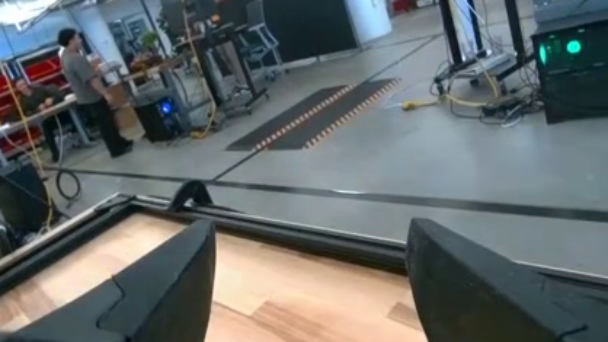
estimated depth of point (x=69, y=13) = 181.7 inches
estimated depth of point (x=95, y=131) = 198.0 inches
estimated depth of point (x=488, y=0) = 150.1 inches
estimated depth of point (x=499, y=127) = 101.6 inches
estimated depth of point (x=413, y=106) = 130.2 inches
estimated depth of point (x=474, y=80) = 132.3 inches
